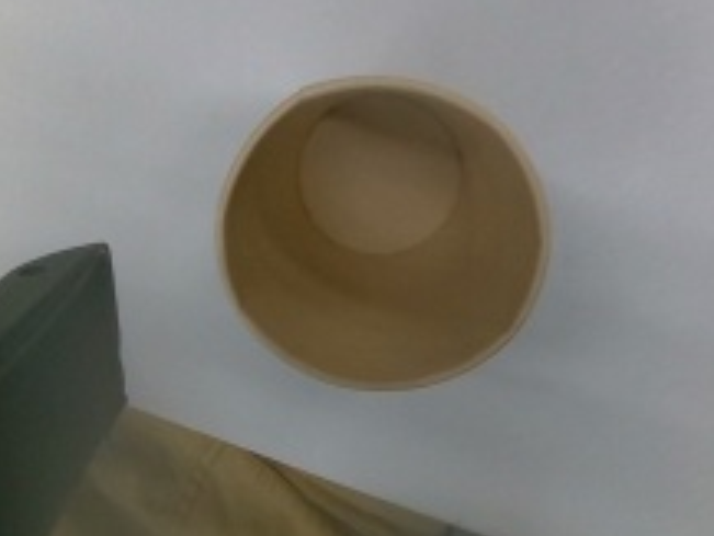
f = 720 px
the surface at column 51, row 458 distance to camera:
0.076m
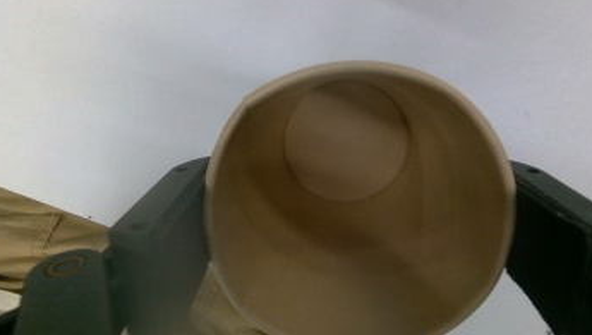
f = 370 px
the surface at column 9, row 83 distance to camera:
0.237m
